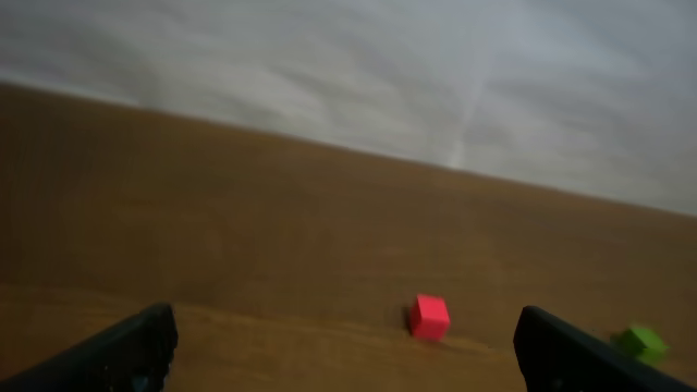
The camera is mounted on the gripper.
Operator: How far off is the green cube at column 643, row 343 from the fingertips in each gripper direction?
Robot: Right: 28.2 centimeters, down: 20.5 centimeters, forward: 18.8 centimeters.
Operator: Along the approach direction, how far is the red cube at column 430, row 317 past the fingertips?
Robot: 16.0 centimeters.
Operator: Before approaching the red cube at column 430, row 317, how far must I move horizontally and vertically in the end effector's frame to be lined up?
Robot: Right: 6.7 centimeters, down: 15.5 centimeters.
